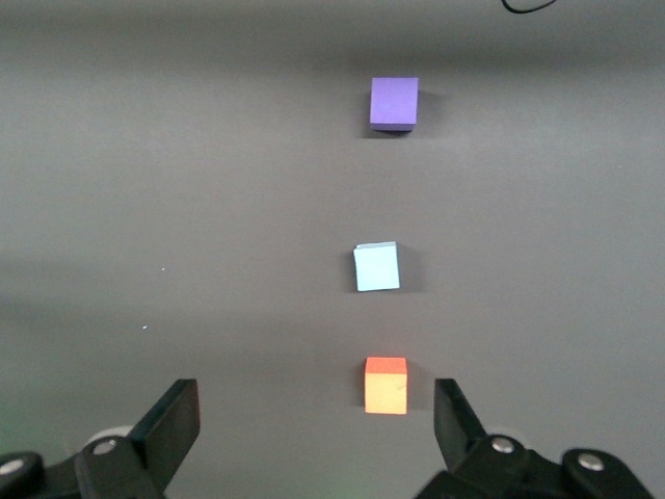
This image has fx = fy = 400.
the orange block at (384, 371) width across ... 61 millimeters
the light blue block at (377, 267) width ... 61 millimeters
